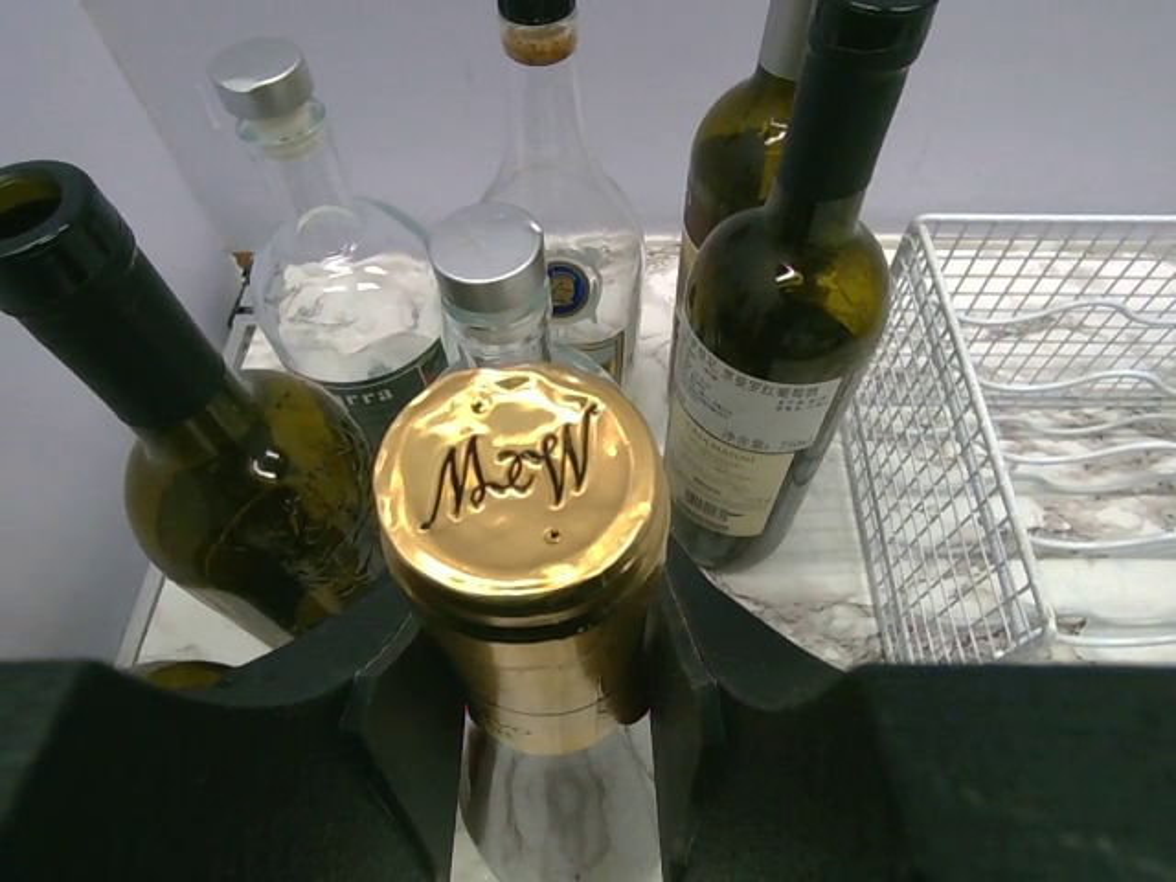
Taking x as the pixel column, increasing rightward, which object would argmin over x return: the wine bottle at (340, 283) or the gold foil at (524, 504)? the wine bottle
If the gripper ignored the item closer to the image's top edge, which of the wine bottle at (340, 283) or the gold foil would it pick? the gold foil
Rotate this picture by 180°. Which side is the gold foil on relative to the wine bottle at (340, 283), left or right? left
Calling sorted(objects, key=lambda o: o.y) on pixel coordinates with y pointing down, which is first, the wine bottle at (340, 283) or the gold foil? the wine bottle
Would the wine bottle at (340, 283) lead if the gold foil and the wine bottle at (340, 283) got reeled in toward the camera together? no
Suppose a depth sensor read the gold foil as exactly as far away as the wine bottle at (340, 283), and the reading for the wine bottle at (340, 283) was accurate. Was the reading for the gold foil too low or too high? too high
